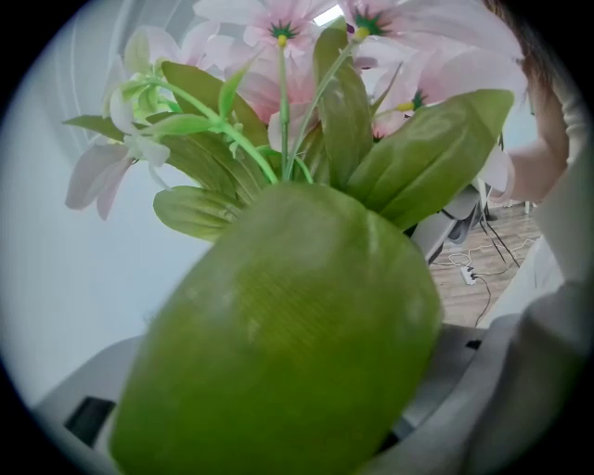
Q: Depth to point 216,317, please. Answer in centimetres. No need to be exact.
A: 6 centimetres.
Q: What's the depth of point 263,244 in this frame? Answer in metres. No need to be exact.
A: 0.08 metres.
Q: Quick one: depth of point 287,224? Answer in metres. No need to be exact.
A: 0.09 metres.
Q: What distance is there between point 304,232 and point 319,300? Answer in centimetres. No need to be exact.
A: 4 centimetres.
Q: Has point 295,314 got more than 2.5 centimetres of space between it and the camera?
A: Yes.
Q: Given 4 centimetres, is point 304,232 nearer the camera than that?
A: No.
